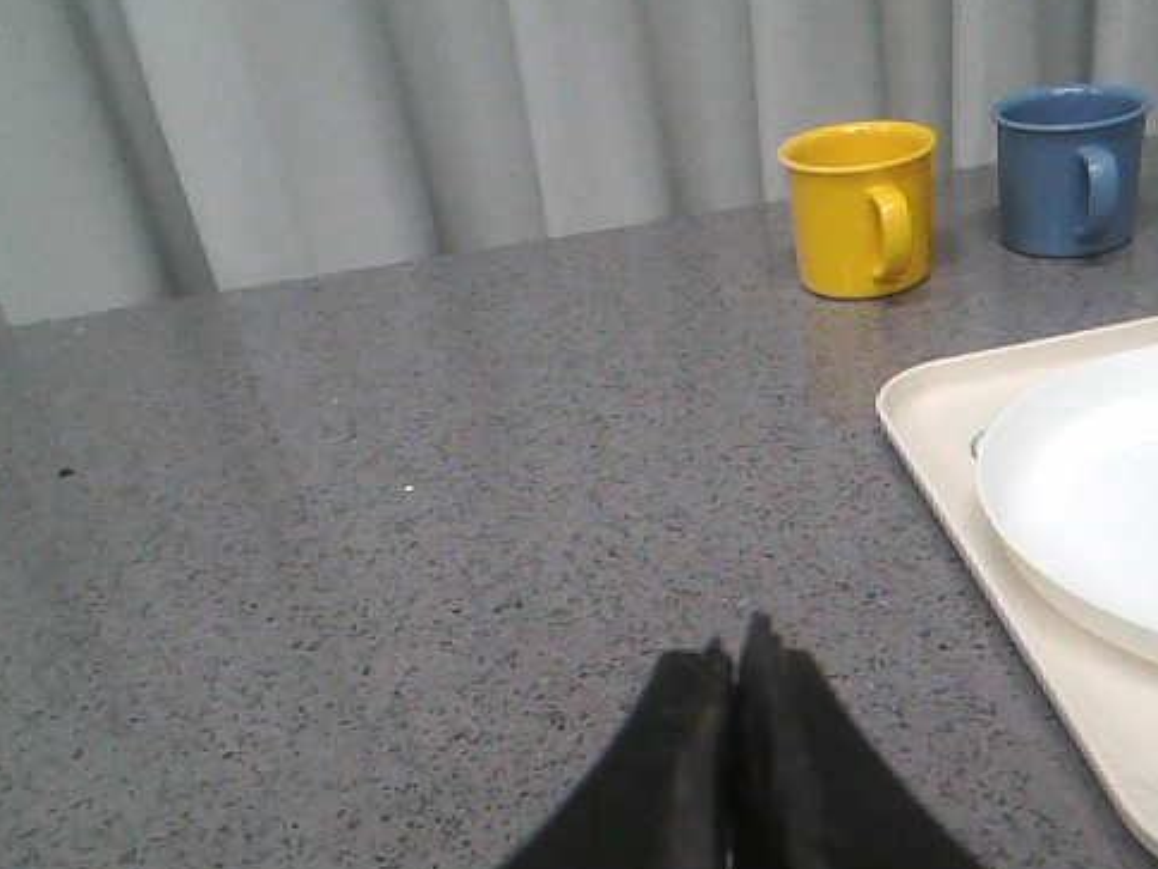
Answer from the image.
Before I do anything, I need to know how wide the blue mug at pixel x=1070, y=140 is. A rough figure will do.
Edge to edge, the blue mug at pixel x=1070, y=140 spans 7 cm.
